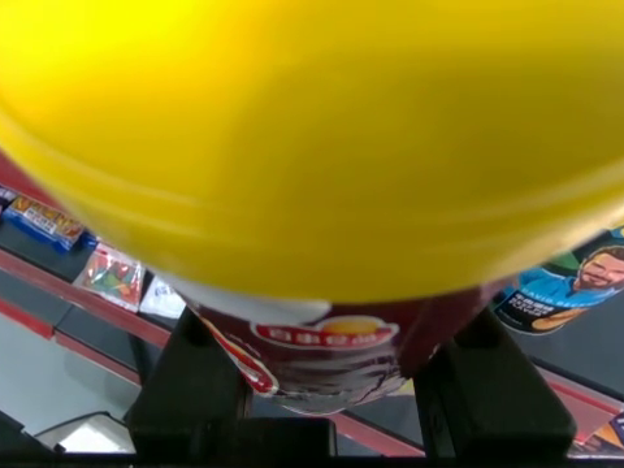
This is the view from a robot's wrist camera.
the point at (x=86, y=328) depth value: 107.0 centimetres
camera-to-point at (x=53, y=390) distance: 105.9 centimetres
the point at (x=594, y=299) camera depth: 23.7 centimetres
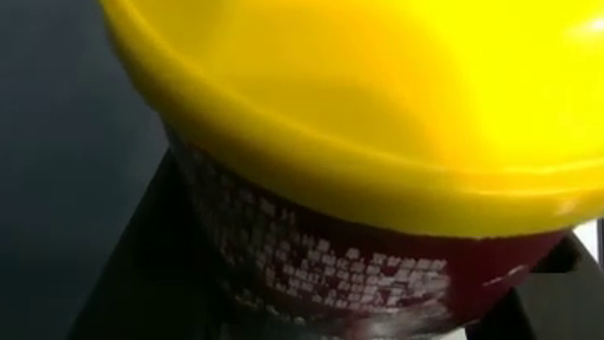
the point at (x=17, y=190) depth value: 25.4 centimetres
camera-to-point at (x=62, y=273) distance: 23.7 centimetres
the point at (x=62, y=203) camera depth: 25.5 centimetres
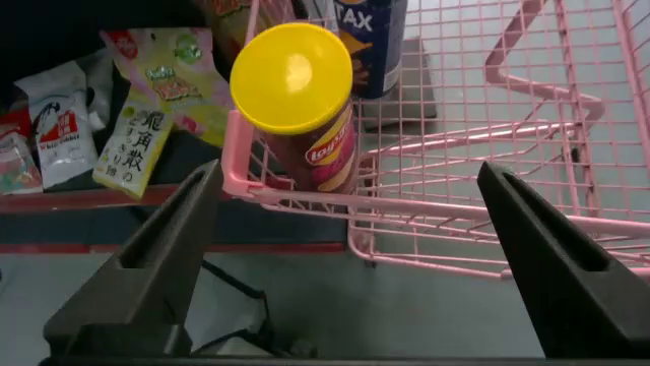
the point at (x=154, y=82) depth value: 44.4 centimetres
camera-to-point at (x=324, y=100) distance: 18.3 centimetres
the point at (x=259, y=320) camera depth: 94.8 centimetres
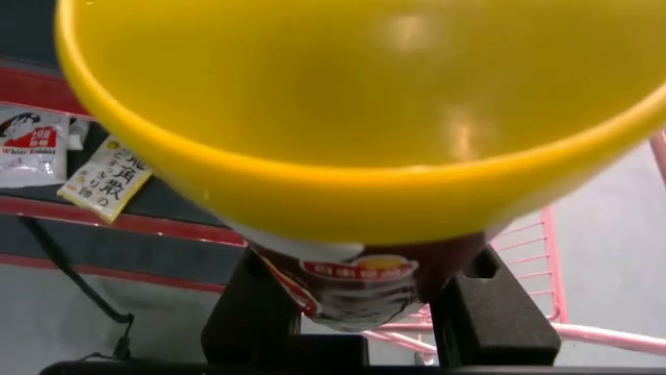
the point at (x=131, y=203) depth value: 69.7 centimetres
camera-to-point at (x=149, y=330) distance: 105.5 centimetres
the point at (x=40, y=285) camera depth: 105.8 centimetres
